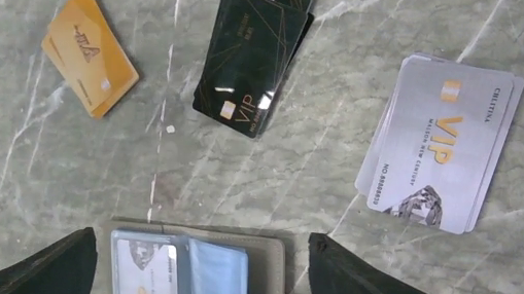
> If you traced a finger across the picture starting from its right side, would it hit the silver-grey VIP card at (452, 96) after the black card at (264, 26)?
no
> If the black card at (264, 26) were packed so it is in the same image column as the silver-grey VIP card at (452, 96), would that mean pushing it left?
no
